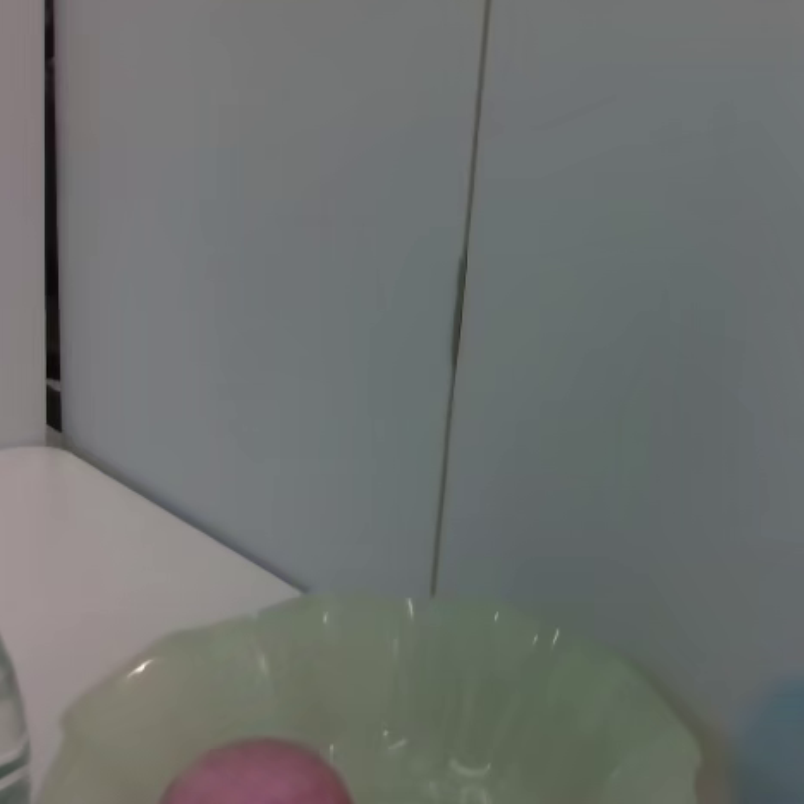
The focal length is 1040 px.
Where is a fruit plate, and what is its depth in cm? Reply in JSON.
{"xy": [442, 701], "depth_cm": 44.2}
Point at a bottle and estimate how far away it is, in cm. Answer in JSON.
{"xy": [7, 710], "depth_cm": 24.9}
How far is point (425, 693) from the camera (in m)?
0.443
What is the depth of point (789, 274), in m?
0.355
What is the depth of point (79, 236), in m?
0.703
